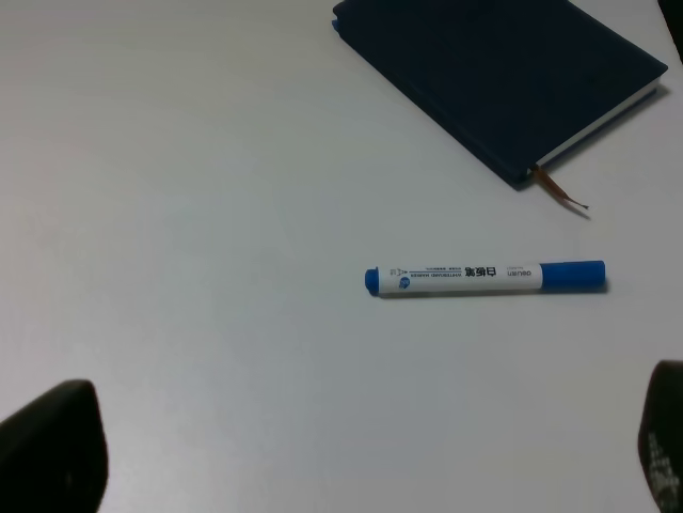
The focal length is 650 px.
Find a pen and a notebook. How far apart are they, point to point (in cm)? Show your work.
Pen: pixel (566, 275), depth ≈ 38.5 cm
Notebook: pixel (520, 79), depth ≈ 47.1 cm
Difference across the image ≈ 13.9 cm
Depth difference = 47.1 − 38.5 = 8.6 cm
Distance = √(difference across the image² + depth difference²) = √(13.9² + 8.6²) = 16.3 cm
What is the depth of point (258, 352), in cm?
37.0
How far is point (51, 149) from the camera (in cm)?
45.6
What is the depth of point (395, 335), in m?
0.376
